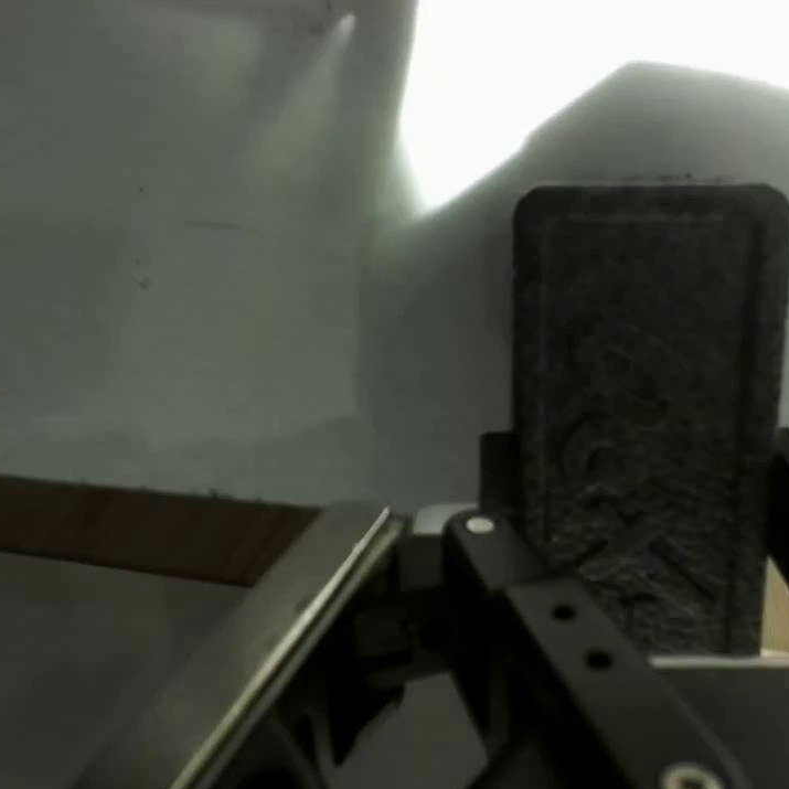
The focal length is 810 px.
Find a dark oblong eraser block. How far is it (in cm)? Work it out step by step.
Pixel: (651, 263)
Edges: (514, 416), (777, 419)
Span in the image = sqrt((777 - 514)**2 + (419 - 416)**2) = 263 px
Real span ~ 5.0 cm
Depth = focal length * real span / span in the image = 810 * 5.0 / 263 = 15.4 cm
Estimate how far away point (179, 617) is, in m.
0.401
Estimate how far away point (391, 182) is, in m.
0.186
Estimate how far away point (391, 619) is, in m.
0.115
